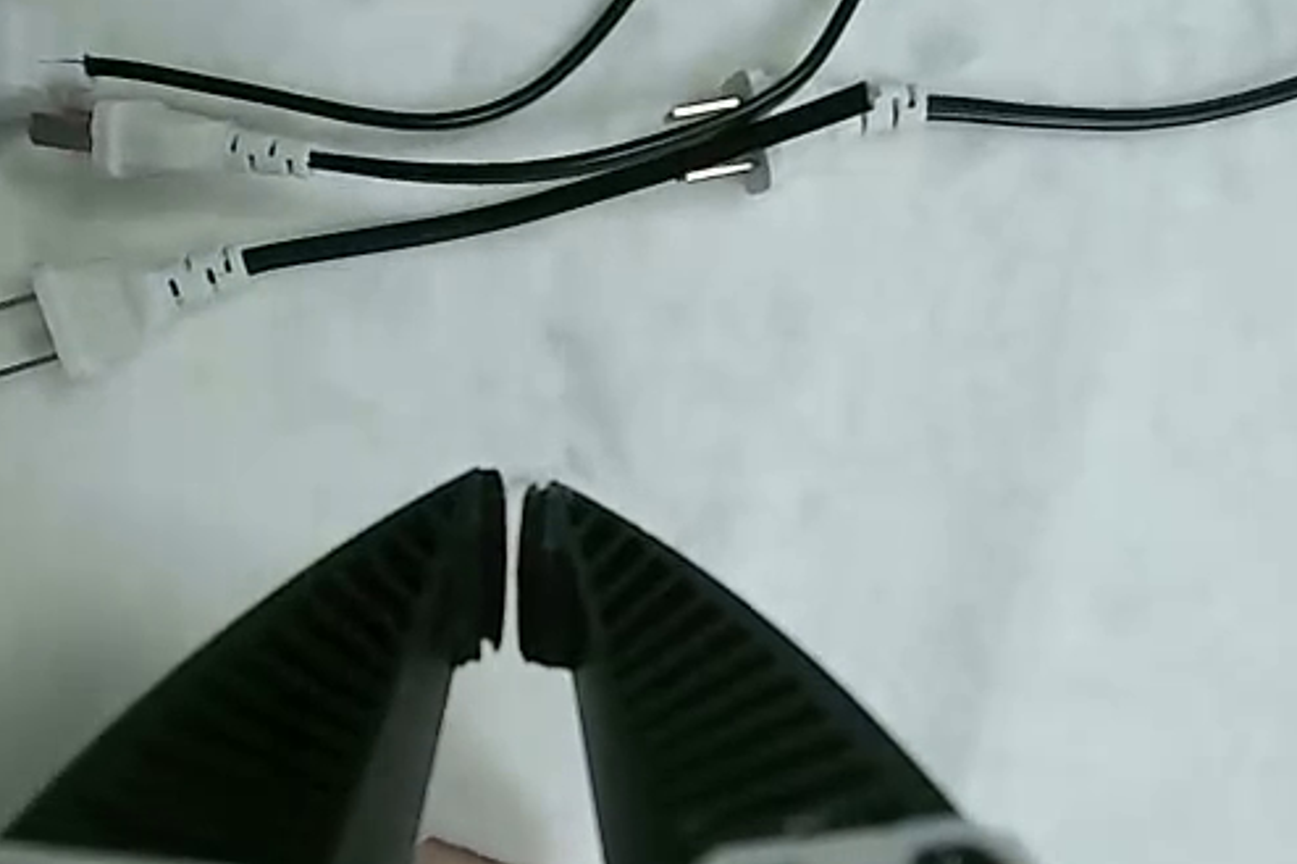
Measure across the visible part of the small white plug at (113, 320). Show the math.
Real size ≈ 2.1 cm
Edges: (107, 262), (118, 364)
Size in the image = √((118 − 107)² + (364 − 262)²) = 103 px
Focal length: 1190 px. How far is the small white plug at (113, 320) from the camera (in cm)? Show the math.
Distance from the camera = focal length × real size ÷ size in the image = 1190 × 2.1 ÷ 103 = 24.3 cm
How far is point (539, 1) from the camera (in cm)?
24.0
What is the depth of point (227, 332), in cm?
24.2
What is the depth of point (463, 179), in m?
0.24
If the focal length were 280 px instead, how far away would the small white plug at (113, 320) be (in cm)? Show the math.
Distance from the camera = focal length × real size ÷ size in the image = 280 × 2.1 ÷ 103 = 5.7 cm
